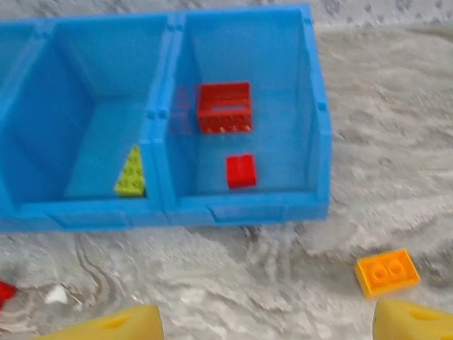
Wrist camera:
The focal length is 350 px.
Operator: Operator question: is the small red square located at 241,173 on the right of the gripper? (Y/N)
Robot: N
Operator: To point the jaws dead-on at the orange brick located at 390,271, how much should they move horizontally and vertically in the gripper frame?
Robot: Right: 11.4cm, down: 13.1cm
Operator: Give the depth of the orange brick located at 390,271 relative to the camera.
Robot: Approx. 31.4cm
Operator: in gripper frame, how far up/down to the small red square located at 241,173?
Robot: Down: 7.7cm
